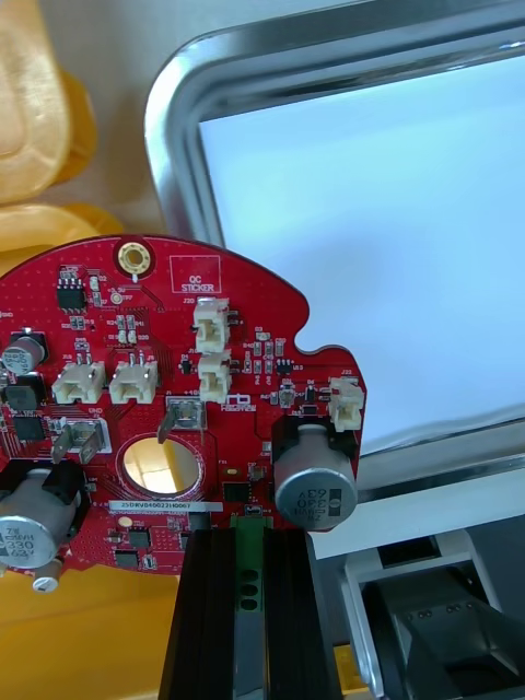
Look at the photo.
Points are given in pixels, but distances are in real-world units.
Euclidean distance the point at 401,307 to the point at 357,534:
7 inches.
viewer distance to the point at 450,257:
9 inches.
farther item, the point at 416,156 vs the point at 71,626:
The point at 71,626.
